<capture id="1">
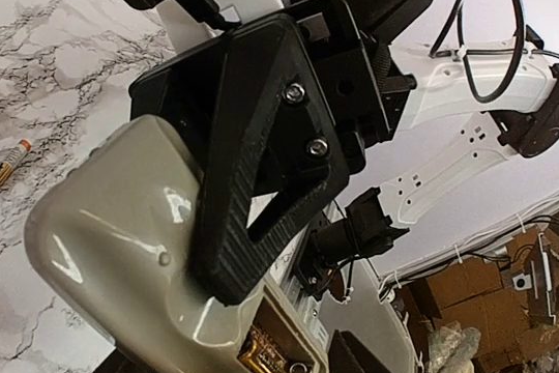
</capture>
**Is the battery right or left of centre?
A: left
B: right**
A

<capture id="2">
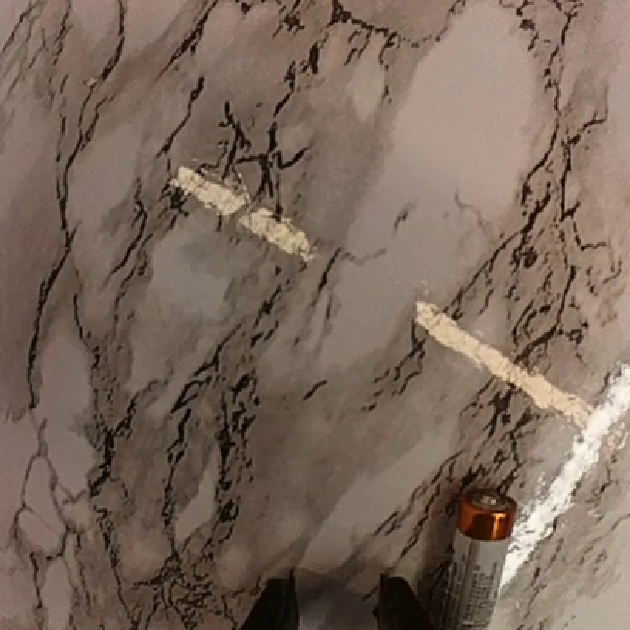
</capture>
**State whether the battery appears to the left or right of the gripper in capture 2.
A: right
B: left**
A

